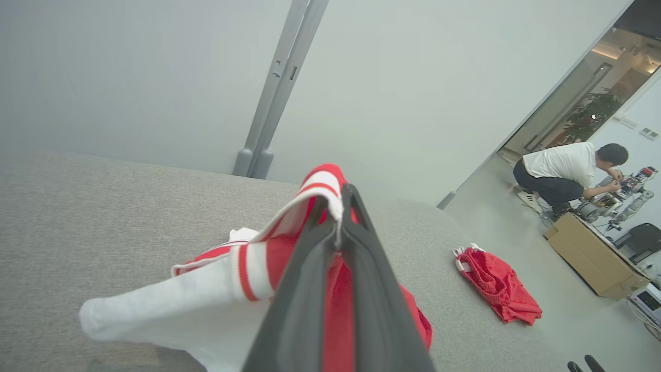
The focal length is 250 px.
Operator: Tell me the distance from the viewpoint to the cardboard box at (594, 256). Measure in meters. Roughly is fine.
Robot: Maybe 1.86 m.
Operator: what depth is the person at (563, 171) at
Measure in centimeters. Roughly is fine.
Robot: It's roughly 272 cm from the lens.
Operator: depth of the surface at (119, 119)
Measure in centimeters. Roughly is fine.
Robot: The depth is 56 cm.
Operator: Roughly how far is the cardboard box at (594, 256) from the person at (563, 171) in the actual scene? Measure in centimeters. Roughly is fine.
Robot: Close to 124 cm.
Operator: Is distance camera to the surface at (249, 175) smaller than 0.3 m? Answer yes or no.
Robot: No.
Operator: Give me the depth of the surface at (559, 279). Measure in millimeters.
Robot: The depth is 1715 mm.
